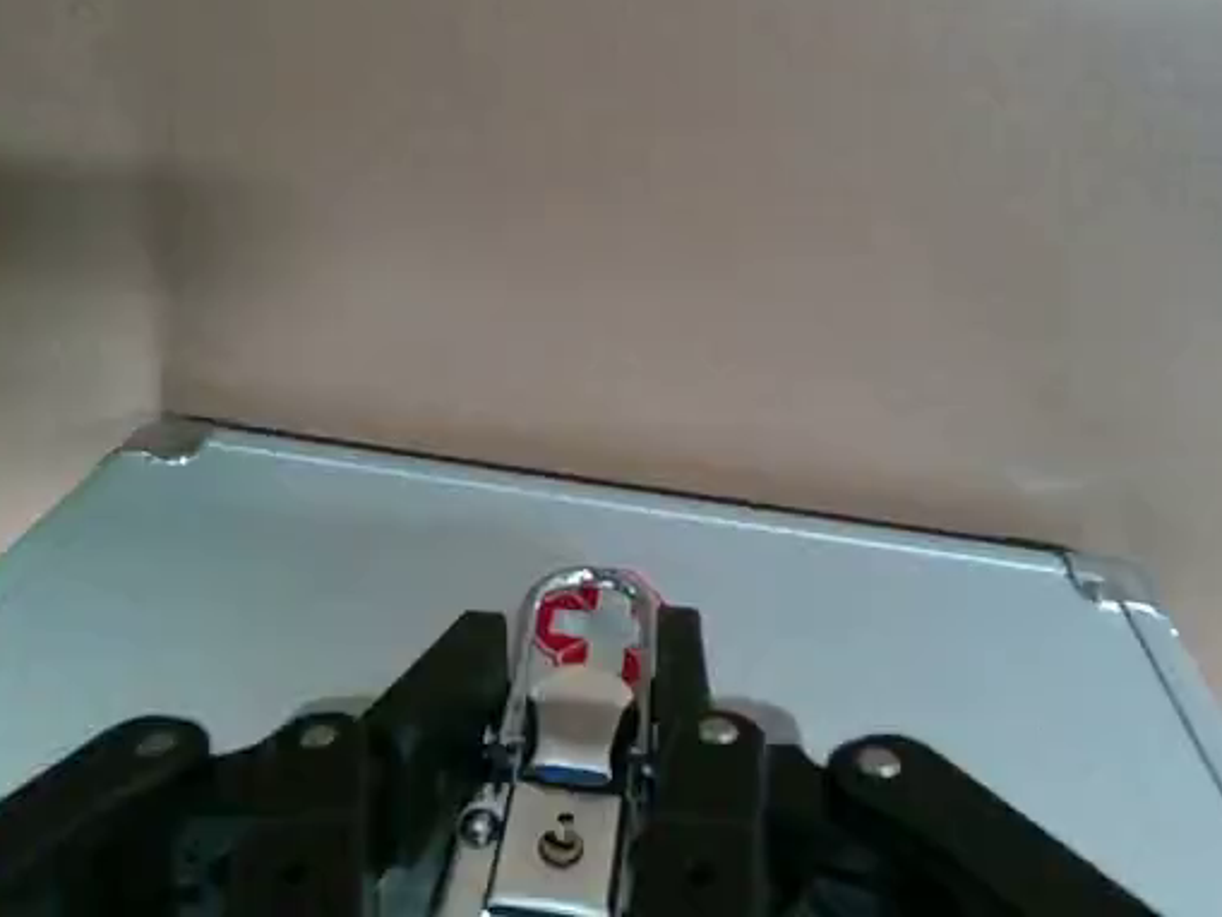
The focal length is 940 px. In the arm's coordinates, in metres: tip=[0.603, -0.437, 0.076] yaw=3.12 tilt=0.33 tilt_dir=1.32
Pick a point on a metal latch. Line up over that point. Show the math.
Metal latch: at (567, 726)
Where the gripper would land: (576, 656)
Error right in the picture ≈ 0.001 m
Error up in the picture ≈ 0.002 m
Picture right, in the arm's axes = (cos(yaw), sin(yaw)) = (cos(3.12), sin(3.12)) = (-1.000, 0.022)
Picture up, in the arm's axes = (-sin(yaw), cos(yaw)) = (-0.022, -1.000)
Move = error right · picture right + error up · picture up = 0.001 · (-1.000, 0.022) + 0.002 · (-0.022, -1.000) = (-0.001, -0.002) m
Goal = tip + move = (0.603, -0.437) + (-0.001, -0.002) = (0.602, -0.439) m
Length of the move = √((-0.001)² + (-0.002)²) = 0.002 m
Lined up before the move (within 0.02 m)? 0.002 < 0.02, so yes
